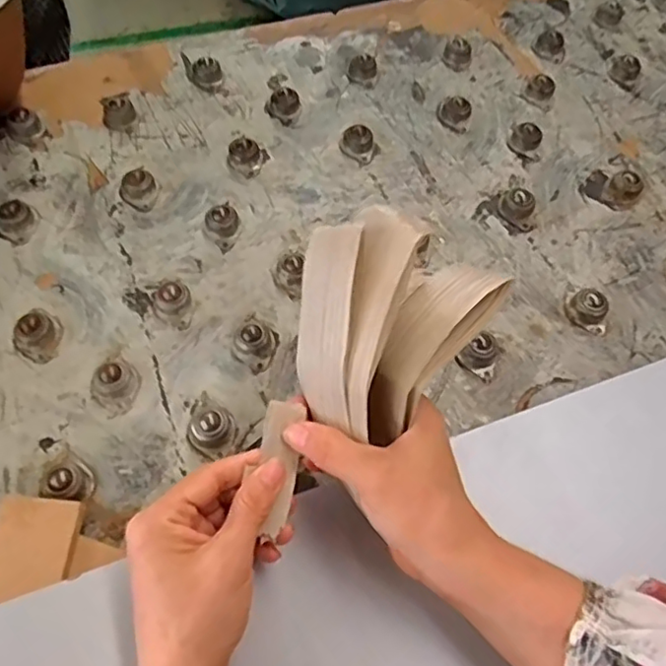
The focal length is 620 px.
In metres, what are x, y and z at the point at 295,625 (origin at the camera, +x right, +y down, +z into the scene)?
(-0.021, 0.159, 0.335)

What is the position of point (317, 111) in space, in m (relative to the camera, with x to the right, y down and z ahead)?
(-0.014, -0.209, 0.583)

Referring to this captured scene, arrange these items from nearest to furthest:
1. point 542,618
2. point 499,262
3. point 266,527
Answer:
point 542,618
point 266,527
point 499,262

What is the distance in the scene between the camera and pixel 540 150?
57.2cm

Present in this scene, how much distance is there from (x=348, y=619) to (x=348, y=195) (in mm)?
338

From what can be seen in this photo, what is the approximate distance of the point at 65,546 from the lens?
363 mm

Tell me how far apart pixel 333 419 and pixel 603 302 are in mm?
265

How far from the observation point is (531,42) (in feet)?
2.122

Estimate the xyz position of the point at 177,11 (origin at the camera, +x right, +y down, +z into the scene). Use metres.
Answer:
(-0.514, -1.065, 2.044)

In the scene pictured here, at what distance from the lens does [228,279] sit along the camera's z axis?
48.7 centimetres

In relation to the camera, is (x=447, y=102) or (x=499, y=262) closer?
(x=499, y=262)

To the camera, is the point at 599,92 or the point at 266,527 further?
the point at 599,92

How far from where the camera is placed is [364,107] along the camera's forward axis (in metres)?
0.591

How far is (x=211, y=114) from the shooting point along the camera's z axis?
57.5cm

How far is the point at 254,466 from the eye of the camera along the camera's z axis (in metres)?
0.327

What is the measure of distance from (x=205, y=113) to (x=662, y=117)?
442 mm

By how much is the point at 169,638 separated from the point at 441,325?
197 millimetres

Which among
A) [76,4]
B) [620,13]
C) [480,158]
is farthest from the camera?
[76,4]

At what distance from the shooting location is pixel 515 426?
0.399 m

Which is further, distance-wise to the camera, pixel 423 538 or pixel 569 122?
pixel 569 122

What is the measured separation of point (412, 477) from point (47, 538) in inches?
8.74

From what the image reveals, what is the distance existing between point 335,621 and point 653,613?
159mm

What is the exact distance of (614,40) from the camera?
661mm
